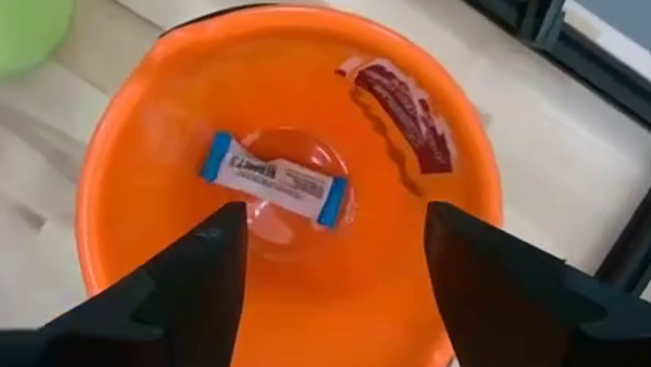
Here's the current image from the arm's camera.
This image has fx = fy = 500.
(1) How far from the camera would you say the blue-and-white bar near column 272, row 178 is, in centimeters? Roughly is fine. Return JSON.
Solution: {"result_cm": 31}
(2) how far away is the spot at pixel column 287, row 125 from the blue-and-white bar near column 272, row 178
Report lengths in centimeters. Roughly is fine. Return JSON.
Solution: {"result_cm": 4}
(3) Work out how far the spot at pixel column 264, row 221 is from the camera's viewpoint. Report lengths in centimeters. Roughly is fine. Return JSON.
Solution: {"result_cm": 32}
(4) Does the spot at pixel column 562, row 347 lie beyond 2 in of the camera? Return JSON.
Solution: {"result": true}
